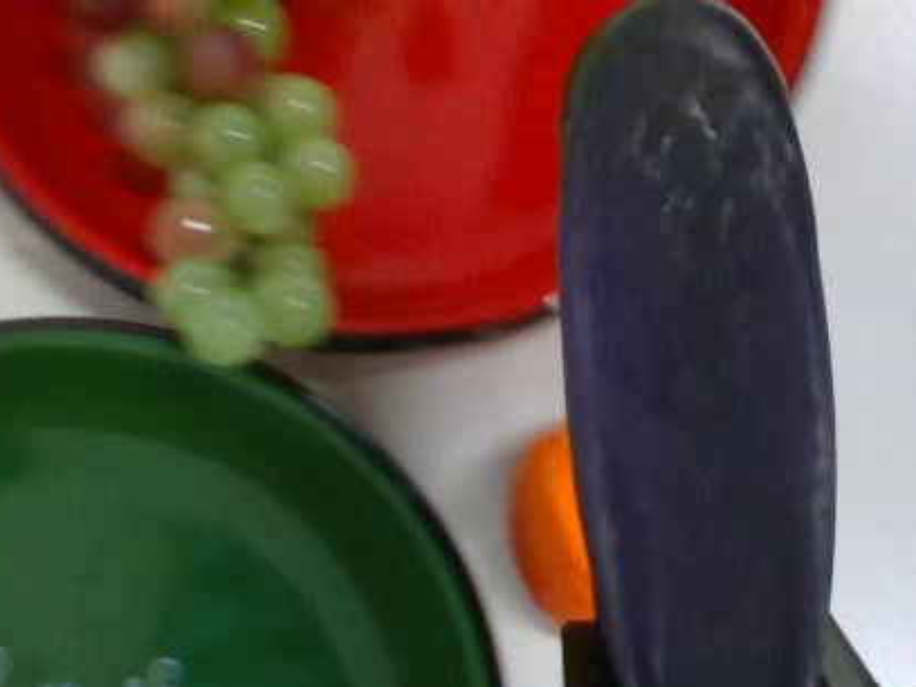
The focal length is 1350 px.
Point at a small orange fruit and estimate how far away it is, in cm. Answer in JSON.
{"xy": [548, 528], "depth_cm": 32.2}
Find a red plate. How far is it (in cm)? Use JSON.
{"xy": [436, 203], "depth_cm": 37.7}
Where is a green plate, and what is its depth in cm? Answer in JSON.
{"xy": [189, 674], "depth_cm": 34.9}
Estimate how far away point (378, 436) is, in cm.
36.7
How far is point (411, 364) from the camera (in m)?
0.371
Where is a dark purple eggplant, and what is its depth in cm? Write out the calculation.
Position in the image: (701, 427)
Edge pixels: (574, 462), (834, 445)
Apparent size = sqrt((834 - 574)^2 + (462 - 445)^2) = 261 px
True size ≈ 3.2 cm
Distance = focal length * true size / apparent size = 1350 * 3.2 / 261 = 16.6 cm
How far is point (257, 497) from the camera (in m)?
0.348
